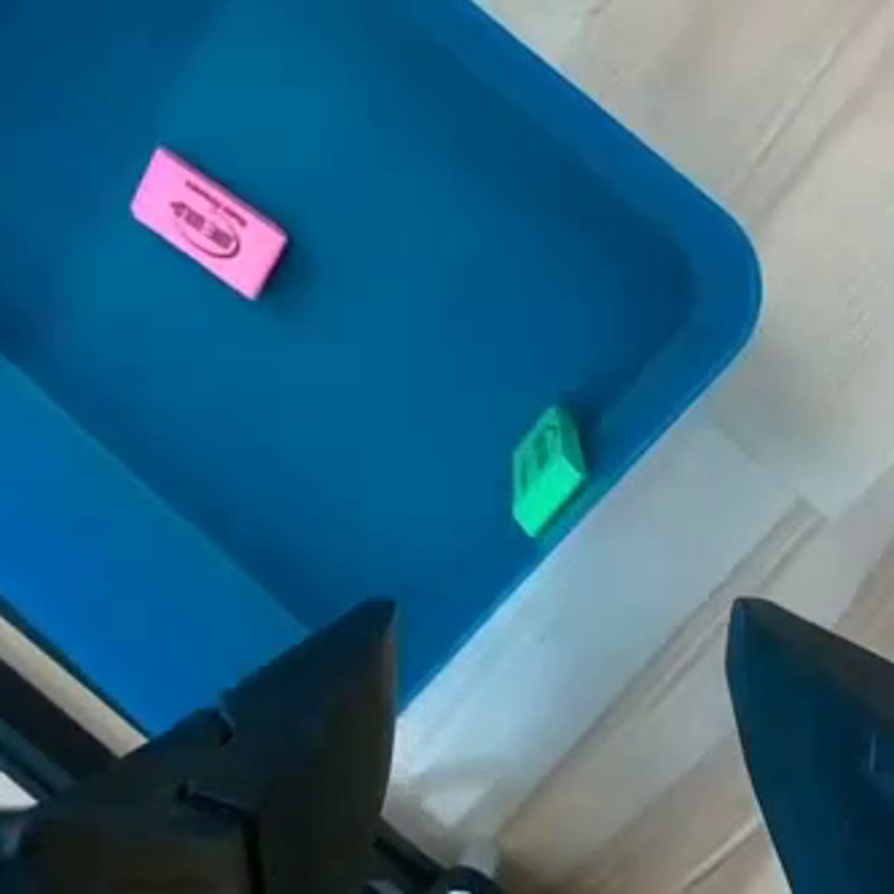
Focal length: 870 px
In the real world, how wide is the pink eraser at pixel (208,221)?
about 2.2 centimeters

Which one is more in the foreground, the pink eraser at pixel (208,221) or the green eraser at pixel (549,471)?
the green eraser

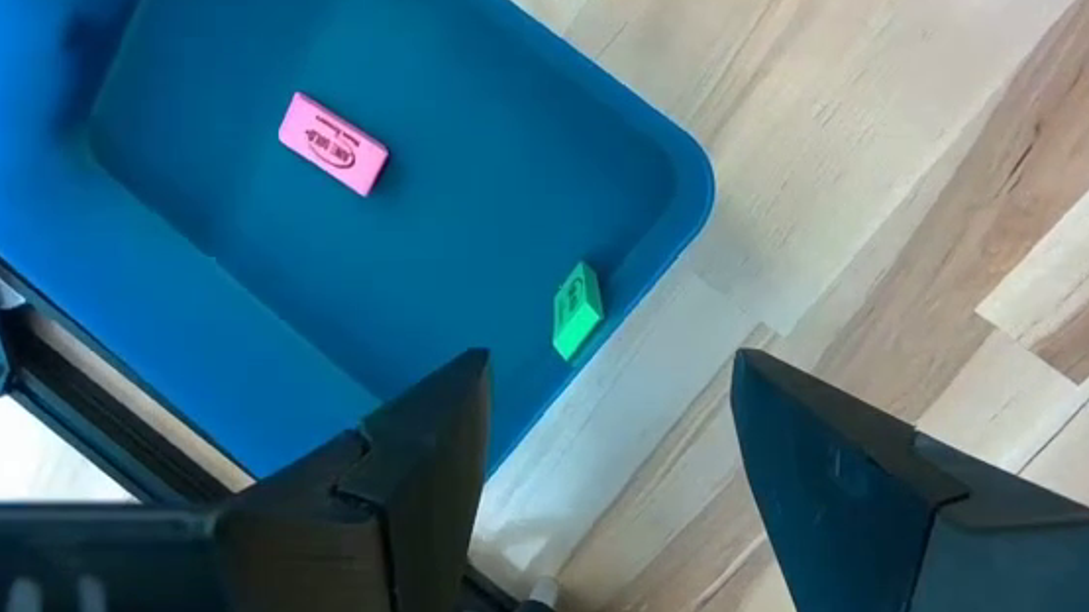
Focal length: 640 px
Which one is more in the foreground, the pink eraser at pixel (336,146) or the green eraser at pixel (575,312)?
the green eraser

